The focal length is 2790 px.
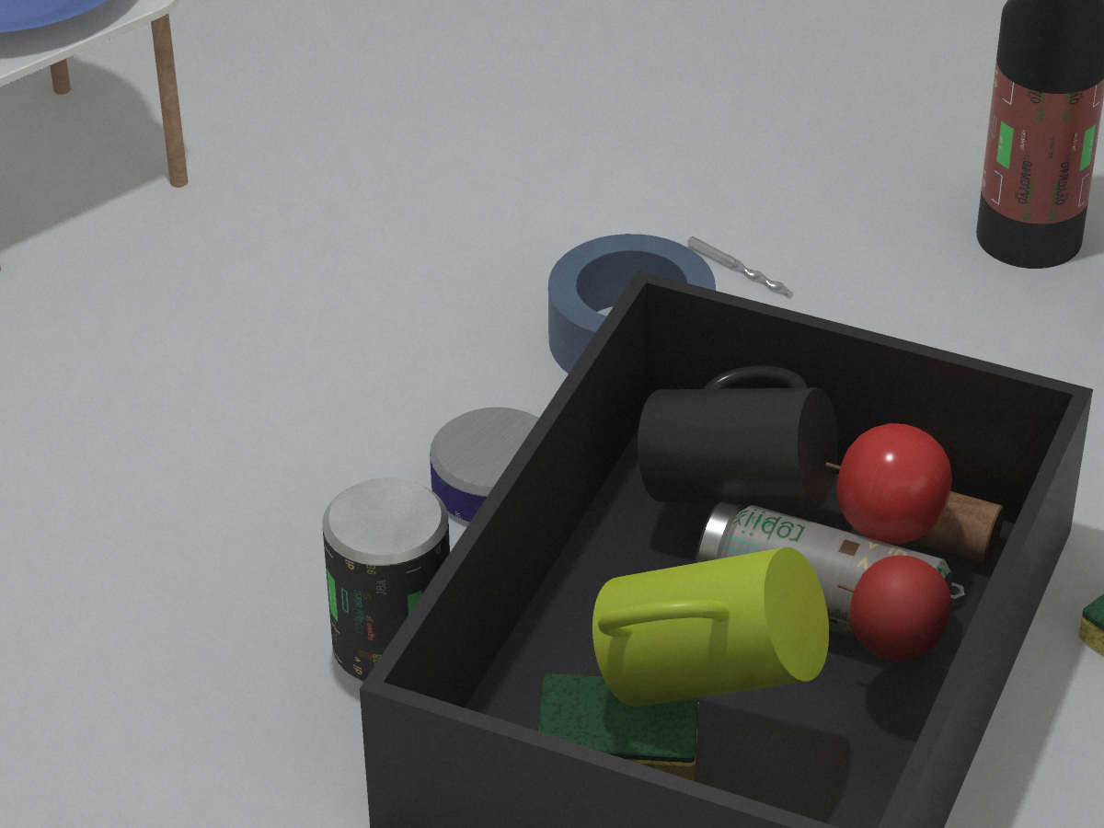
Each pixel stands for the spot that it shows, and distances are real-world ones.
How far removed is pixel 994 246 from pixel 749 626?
1.830 feet

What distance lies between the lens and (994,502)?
1.78 meters

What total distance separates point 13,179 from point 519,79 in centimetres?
39.6

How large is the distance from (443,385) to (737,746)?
379 mm

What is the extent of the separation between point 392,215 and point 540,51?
0.24 metres

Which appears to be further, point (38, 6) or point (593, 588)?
point (38, 6)

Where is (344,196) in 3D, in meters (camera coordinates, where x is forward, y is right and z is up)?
(2.056, -0.153, 0.160)

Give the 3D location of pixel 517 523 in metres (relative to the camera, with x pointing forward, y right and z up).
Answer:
(1.667, -0.021, -0.065)

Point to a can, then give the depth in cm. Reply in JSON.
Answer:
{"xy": [379, 563], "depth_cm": 161.0}

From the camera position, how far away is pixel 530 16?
223.6cm

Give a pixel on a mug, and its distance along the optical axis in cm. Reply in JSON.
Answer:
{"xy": [739, 441], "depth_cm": 169.4}

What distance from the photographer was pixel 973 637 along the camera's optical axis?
1543 millimetres

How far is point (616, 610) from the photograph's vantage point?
60.47 inches

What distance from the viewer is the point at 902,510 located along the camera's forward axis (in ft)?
5.47

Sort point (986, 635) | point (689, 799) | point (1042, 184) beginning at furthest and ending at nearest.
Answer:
point (1042, 184)
point (986, 635)
point (689, 799)

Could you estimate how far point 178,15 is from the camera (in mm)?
2241

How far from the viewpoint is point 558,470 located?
1.72 m

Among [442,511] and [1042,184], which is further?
[1042,184]

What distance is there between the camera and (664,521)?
1.79m
